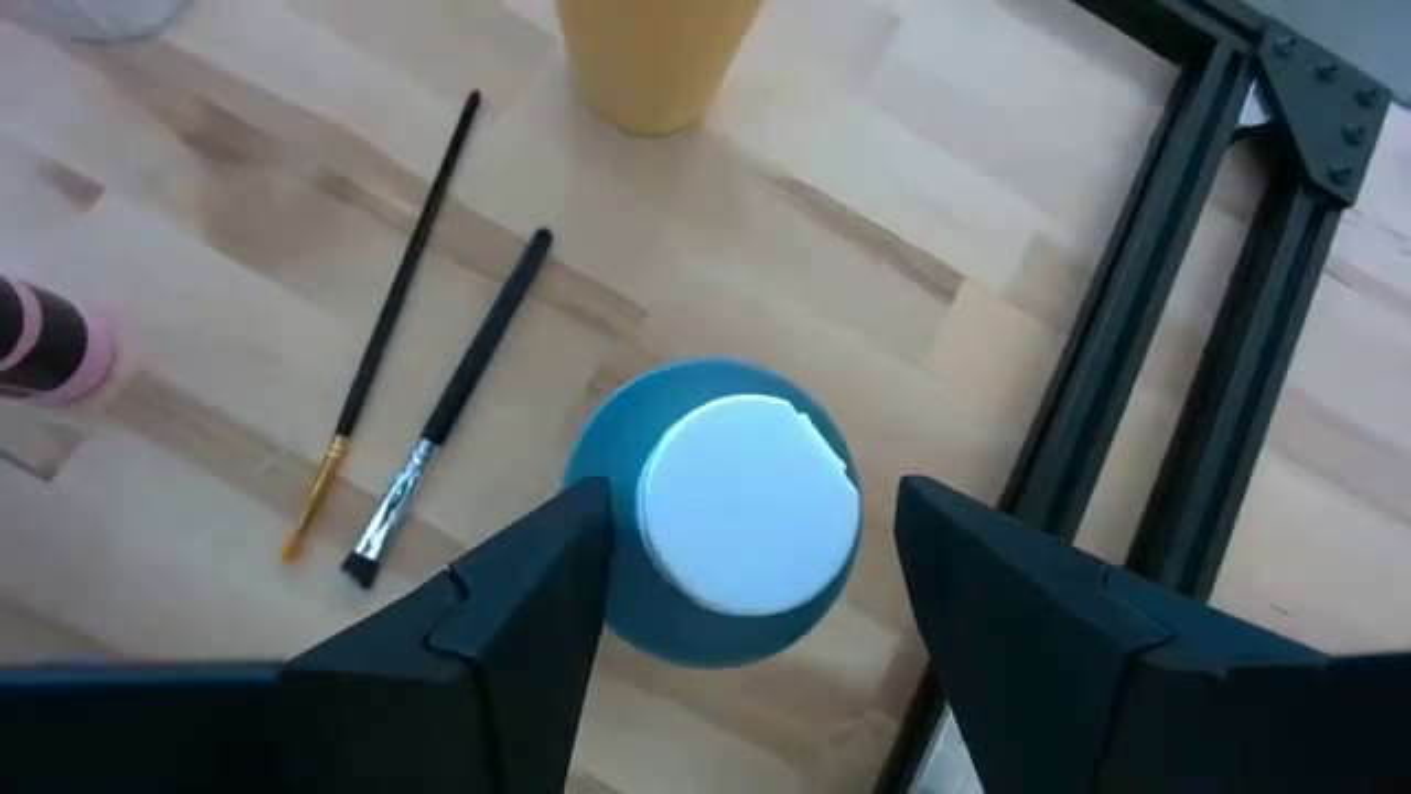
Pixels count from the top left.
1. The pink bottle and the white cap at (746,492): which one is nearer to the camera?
white cap
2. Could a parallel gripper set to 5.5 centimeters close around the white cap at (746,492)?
Yes.
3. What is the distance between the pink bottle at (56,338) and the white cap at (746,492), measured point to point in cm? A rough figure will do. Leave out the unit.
22
